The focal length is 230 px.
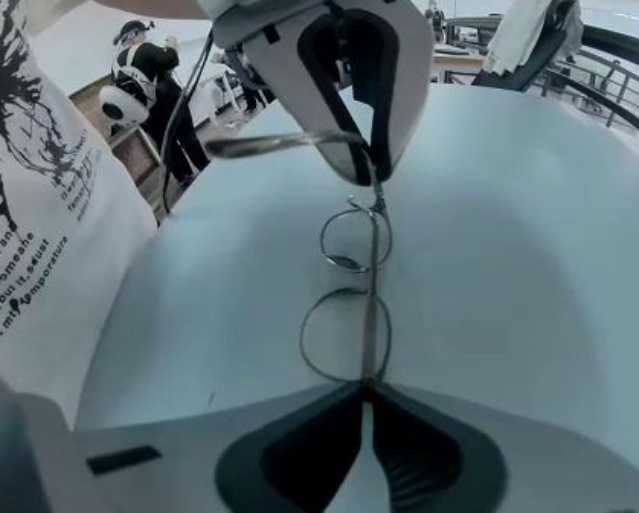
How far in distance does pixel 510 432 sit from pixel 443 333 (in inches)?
2.81

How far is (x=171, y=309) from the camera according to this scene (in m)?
0.189

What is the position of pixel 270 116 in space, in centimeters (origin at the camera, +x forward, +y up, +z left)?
(43.9, 27.9, 10.7)

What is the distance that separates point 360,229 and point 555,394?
0.177 m

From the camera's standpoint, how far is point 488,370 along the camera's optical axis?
0.096 m

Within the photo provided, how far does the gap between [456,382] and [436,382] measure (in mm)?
11

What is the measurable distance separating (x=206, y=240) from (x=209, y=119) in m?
3.492

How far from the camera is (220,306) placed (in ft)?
0.574

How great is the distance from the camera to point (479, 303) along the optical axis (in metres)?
0.121

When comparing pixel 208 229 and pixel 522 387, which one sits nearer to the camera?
pixel 522 387

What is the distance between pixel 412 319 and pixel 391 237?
70 millimetres

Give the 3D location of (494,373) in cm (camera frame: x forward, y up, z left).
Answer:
(9.4, -6.5, -9.4)

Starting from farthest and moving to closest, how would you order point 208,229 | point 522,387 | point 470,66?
point 470,66 → point 208,229 → point 522,387

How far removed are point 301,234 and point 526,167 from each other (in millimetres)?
269

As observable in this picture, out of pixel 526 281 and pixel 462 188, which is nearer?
pixel 526 281

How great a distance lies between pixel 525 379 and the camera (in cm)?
8.5

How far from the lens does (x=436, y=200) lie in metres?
0.188

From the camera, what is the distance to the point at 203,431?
126 millimetres

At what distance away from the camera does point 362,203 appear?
0.666 feet

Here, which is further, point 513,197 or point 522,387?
point 513,197

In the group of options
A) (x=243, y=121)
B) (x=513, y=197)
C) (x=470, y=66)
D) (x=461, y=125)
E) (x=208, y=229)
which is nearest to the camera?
(x=513, y=197)

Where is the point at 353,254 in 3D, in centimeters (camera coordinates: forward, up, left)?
(17.0, 0.2, -2.5)

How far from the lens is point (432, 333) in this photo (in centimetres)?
11.9
